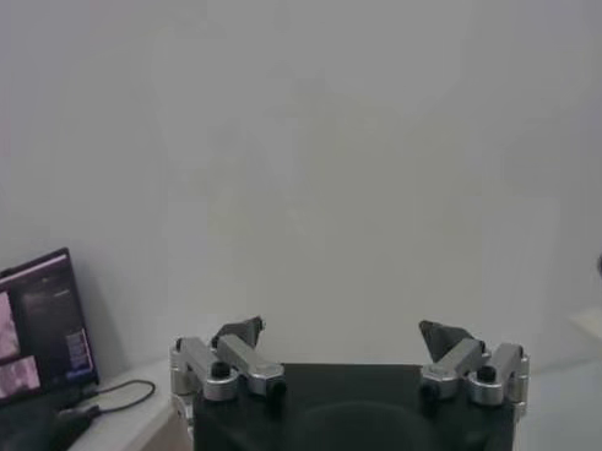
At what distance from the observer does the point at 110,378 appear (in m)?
0.79

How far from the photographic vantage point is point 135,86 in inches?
29.92

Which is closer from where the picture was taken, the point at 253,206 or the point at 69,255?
the point at 253,206

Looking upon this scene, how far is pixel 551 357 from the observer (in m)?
0.62

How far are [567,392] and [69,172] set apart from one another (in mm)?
934

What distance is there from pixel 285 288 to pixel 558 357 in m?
0.47

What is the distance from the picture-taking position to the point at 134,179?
0.78 m

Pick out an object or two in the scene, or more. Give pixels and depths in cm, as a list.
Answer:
- laptop [11, 331]: 82.1 cm

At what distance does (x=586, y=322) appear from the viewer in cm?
34.7

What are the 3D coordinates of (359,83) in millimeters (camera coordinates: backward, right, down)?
(-662, 97, -232)

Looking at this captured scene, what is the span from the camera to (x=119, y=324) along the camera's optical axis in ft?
2.66

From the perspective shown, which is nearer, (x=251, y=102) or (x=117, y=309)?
(x=251, y=102)

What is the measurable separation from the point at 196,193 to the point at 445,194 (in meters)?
0.44

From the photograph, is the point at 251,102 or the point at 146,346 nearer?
the point at 251,102

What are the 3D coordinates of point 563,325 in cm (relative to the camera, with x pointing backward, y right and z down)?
(-61.7, 42.0, 16.0)

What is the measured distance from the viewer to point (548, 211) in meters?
0.61

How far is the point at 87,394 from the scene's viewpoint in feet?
2.36

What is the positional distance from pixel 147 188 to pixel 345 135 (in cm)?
38.0
